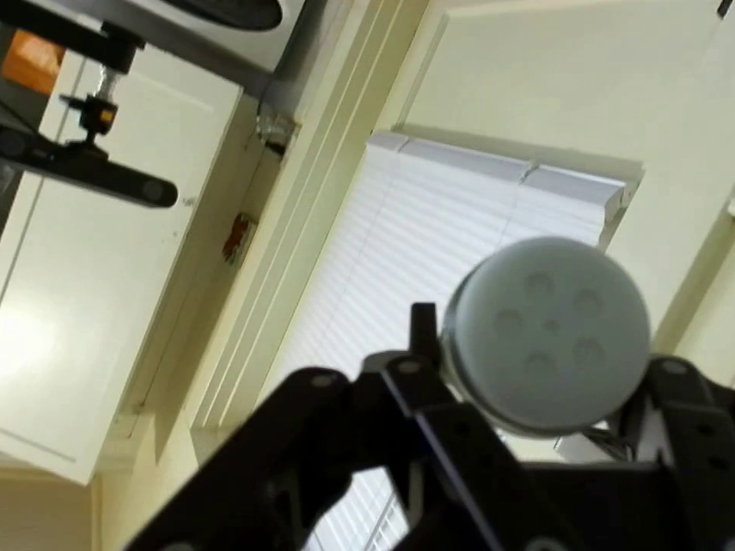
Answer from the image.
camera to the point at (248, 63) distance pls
Approximately 140.3 cm
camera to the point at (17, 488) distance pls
Approximately 173.5 cm
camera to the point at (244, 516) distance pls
Approximately 8.3 cm
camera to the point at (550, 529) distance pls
Approximately 7.0 cm
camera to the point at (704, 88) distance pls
Approximately 47.9 cm
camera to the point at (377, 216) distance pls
Approximately 110.8 cm
